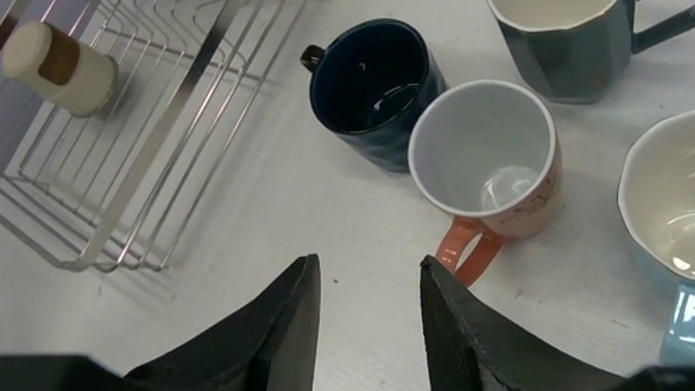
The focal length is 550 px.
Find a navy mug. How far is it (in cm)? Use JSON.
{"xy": [371, 92], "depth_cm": 44.0}
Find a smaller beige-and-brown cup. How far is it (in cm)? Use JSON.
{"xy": [56, 64], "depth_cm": 53.3}
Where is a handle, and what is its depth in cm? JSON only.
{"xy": [652, 35], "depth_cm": 33.4}
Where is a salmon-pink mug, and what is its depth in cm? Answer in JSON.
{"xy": [487, 164], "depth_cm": 38.0}
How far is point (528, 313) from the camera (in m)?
0.357
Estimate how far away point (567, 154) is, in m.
0.382
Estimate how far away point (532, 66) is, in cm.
33.8
